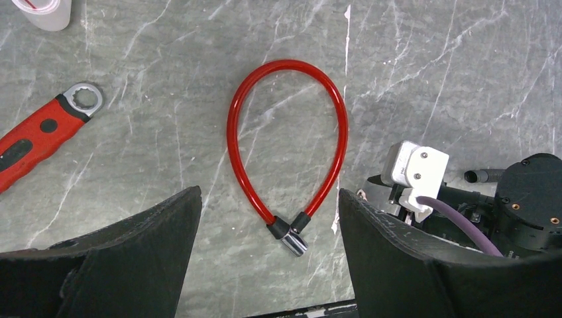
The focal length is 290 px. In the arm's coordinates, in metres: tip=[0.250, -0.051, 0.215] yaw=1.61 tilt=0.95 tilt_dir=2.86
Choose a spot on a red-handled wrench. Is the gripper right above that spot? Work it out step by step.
Red-handled wrench: pixel (50, 127)
Spot straight below the gripper: (205, 174)
Offset right in the image ≈ -0.147 m
Offset up in the image ≈ 0.047 m
Image right, in the arm's axes = (cos(yaw), sin(yaw)) = (cos(1.61), sin(1.61)) = (-0.039, 0.999)
Image up, in the arm's axes = (-sin(yaw), cos(yaw)) = (-0.999, -0.039)
Move = offset right * image right + offset up * image up = -0.147 * (-0.039, 0.999) + 0.047 * (-0.999, -0.039) = (-0.041, -0.149) m
New position = tip + move = (0.250, -0.051) + (-0.041, -0.149) = (0.209, -0.200) m
Distance to move = sqrt((-0.041)^2 + (-0.149)^2) = 0.155 m
Lined up (within 0.02 m)? 0.155 >= 0.02, so no
